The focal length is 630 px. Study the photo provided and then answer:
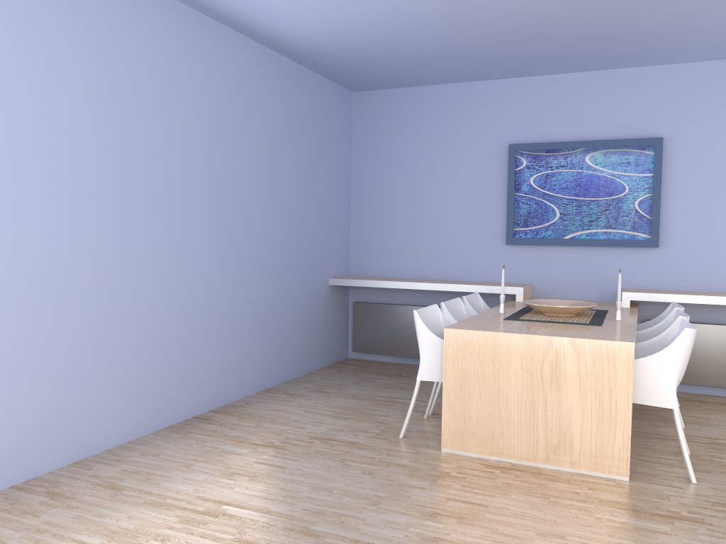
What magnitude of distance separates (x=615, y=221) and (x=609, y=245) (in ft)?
0.68

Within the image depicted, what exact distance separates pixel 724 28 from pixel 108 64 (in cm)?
398

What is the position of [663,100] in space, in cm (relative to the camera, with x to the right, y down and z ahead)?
(248, -142, 518)

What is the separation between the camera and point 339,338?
6265mm

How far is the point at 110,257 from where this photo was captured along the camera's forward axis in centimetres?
353

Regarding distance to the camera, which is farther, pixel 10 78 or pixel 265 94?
pixel 265 94

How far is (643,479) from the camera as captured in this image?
325 centimetres

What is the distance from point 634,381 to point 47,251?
10.2 feet

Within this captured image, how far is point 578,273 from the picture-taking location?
18.1ft

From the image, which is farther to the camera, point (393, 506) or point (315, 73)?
point (315, 73)

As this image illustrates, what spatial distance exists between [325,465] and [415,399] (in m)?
0.75

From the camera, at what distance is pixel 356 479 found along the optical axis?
10.5ft

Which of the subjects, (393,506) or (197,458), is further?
(197,458)

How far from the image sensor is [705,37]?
14.7 ft

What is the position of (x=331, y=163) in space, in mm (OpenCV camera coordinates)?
(-299, -1031, 5955)

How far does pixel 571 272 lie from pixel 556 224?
17.3 inches

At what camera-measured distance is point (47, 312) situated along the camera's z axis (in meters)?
3.17

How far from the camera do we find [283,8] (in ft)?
13.3

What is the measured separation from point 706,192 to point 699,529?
3.25 meters

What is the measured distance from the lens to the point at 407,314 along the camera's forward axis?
240 inches

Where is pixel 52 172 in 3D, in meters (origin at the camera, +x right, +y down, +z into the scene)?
(-1.56, -0.50, 3.16)

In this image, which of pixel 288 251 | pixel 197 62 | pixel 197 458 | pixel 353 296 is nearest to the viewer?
pixel 197 458

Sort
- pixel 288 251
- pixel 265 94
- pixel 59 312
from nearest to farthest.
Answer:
pixel 59 312, pixel 265 94, pixel 288 251
